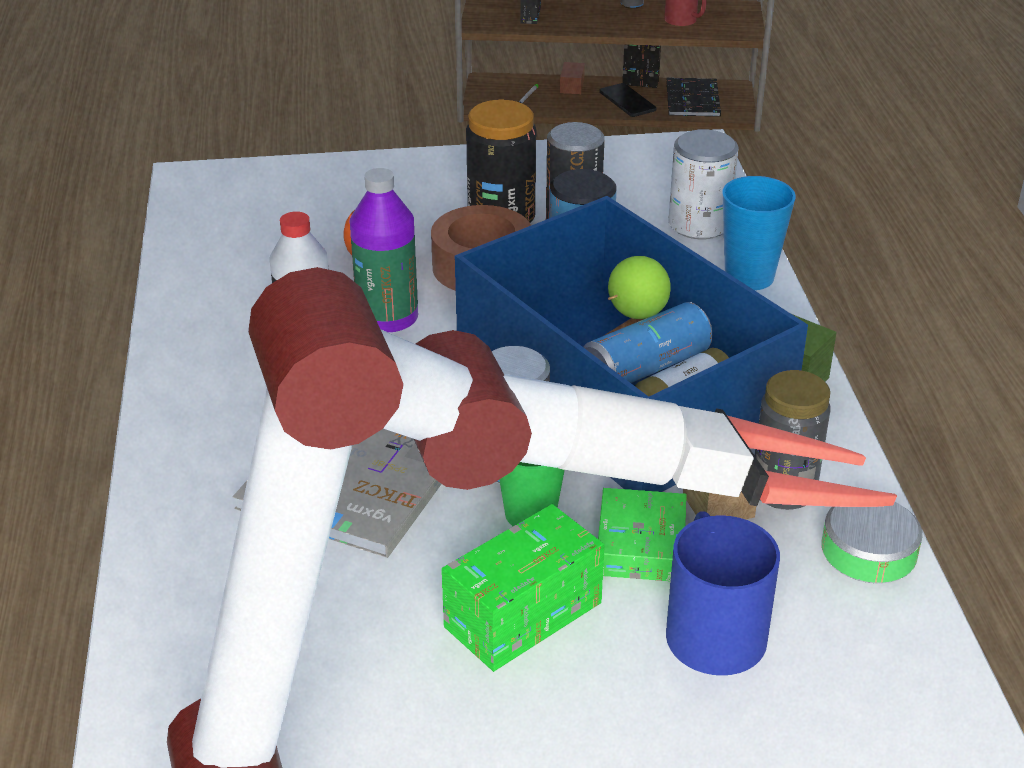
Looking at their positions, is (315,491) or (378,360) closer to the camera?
(378,360)

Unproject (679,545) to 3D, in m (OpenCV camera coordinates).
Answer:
(0.137, 0.132, 1.231)

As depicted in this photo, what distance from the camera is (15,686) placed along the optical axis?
2.13m

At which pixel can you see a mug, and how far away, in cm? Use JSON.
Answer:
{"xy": [718, 613], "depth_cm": 119.6}

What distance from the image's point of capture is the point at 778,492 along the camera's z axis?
3.178ft

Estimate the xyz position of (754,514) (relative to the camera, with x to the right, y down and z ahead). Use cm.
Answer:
(22.4, 12.0, 138.7)

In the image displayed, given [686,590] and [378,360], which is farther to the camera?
[686,590]

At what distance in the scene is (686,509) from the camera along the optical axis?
1.40m

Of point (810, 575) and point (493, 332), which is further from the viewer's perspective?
point (493, 332)

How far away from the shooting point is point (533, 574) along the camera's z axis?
1.23 m

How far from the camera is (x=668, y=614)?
1254mm

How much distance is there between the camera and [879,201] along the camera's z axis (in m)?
3.19

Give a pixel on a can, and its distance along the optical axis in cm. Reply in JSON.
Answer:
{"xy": [701, 182], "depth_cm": 172.5}

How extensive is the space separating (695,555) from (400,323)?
49.8 centimetres

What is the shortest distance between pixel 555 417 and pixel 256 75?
2.90 metres

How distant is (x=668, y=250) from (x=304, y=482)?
78.8 cm

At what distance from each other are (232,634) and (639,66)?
9.277 ft

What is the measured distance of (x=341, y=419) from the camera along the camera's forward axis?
0.81 meters

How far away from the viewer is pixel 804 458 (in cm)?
135.5
